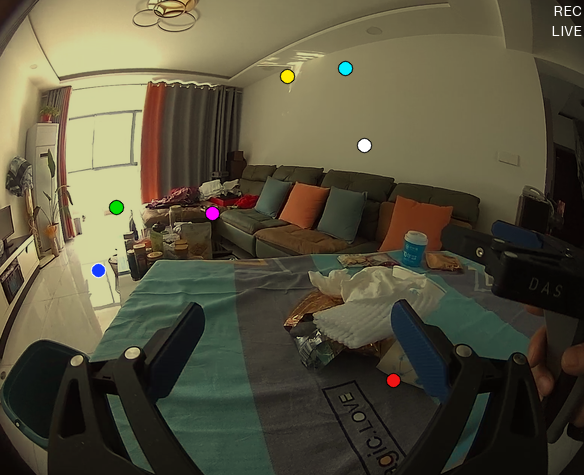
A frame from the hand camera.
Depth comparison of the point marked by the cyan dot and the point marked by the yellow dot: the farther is the point marked by the yellow dot.
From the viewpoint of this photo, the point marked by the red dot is 0.21 meters away.
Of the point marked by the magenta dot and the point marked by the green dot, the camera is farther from the point marked by the green dot.
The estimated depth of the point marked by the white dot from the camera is 2.02 meters.
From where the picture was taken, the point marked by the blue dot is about 1.72 meters away.
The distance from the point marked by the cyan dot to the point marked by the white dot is 0.98 meters.
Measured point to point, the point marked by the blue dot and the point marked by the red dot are 2.57 meters apart.
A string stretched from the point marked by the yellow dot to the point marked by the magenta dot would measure 2.18 meters.
